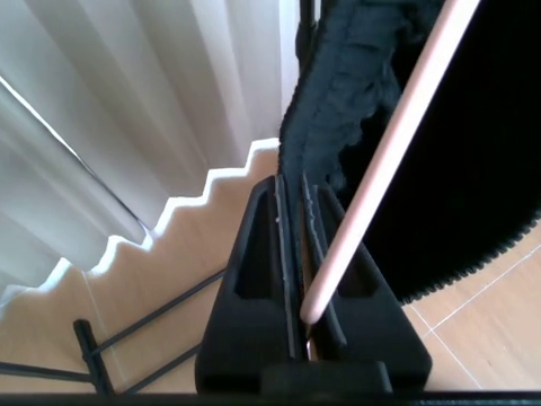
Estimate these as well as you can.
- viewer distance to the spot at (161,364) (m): 1.106
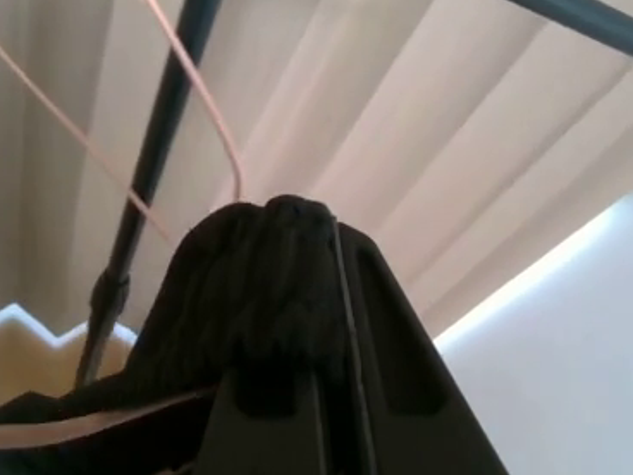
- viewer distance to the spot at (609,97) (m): 0.941
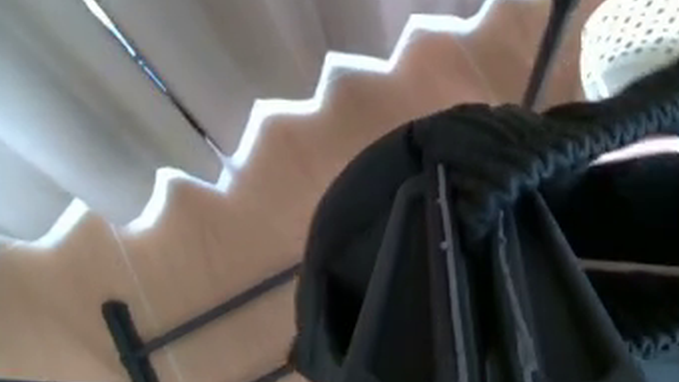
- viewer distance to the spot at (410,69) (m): 1.467
